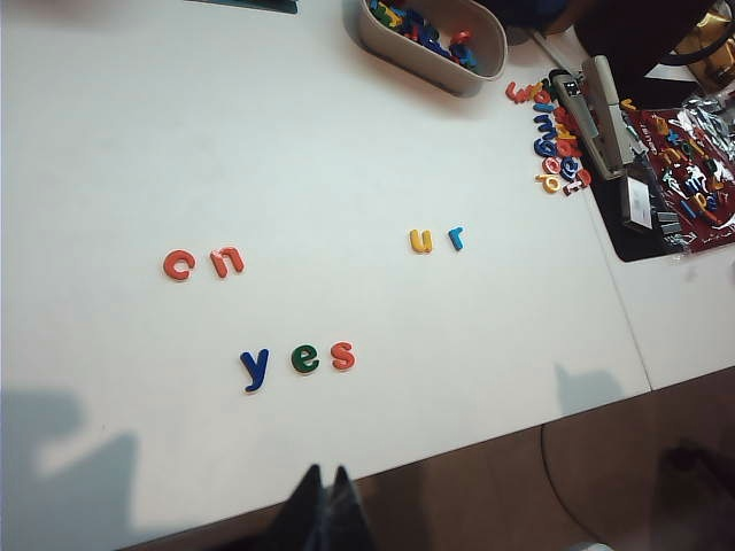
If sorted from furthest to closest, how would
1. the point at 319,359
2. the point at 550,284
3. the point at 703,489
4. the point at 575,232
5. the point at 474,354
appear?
the point at 703,489 > the point at 575,232 > the point at 550,284 > the point at 474,354 > the point at 319,359

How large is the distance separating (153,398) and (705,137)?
0.869 m

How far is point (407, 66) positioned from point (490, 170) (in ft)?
0.512

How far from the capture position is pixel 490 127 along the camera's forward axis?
0.645m

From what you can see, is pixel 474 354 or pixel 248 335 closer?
pixel 248 335

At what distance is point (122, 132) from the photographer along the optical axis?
0.446 meters

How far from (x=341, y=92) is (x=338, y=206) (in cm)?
13.7

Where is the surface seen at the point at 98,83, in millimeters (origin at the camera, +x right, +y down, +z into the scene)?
(-240, -167, 451)

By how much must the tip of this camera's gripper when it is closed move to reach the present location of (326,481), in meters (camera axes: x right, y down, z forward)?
(-0.032, 0.129, 0.332)

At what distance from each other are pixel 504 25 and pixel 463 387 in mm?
460

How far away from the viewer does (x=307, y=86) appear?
54.5 cm

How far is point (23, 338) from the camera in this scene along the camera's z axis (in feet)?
1.209

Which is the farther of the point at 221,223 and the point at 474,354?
the point at 474,354

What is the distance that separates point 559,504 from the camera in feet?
4.518

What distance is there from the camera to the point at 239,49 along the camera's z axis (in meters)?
0.524

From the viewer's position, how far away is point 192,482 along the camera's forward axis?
1.262ft

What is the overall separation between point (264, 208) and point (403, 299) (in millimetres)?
159

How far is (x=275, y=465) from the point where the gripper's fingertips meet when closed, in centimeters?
34.4

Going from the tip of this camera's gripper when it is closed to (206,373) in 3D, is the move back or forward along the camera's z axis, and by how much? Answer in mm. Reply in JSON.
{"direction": "forward", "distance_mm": 318}

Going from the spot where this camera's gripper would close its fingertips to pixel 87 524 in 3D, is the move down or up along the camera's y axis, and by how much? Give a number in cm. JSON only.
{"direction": "down", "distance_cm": 12.8}

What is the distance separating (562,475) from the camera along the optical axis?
4.619 ft

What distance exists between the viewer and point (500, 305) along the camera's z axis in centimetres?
56.2

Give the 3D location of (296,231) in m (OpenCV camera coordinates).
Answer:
(-0.075, -0.043, 0.487)

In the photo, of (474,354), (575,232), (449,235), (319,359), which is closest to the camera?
(319,359)

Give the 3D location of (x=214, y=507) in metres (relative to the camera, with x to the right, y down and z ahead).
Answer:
(-0.120, 0.170, 0.386)

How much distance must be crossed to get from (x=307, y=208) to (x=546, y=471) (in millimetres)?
1181
